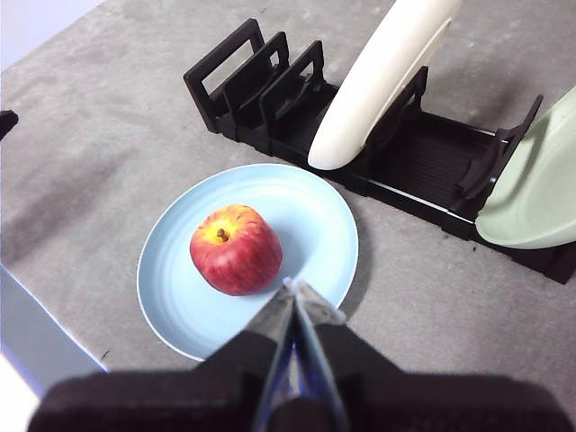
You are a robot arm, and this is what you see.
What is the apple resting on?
The apple is resting on a light blue plate.

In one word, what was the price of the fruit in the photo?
Unknown

Between the dark-red apple at (235, 250) and the light-blue plate at (311, 217), how far is it in cm? Tell me briefly.
Close to 10.7 centimetres.

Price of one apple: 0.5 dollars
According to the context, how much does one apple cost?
0.5 dollars

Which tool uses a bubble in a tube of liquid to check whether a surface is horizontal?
A spirit level

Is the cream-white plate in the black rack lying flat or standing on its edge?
It is standing on its edge in the rack.

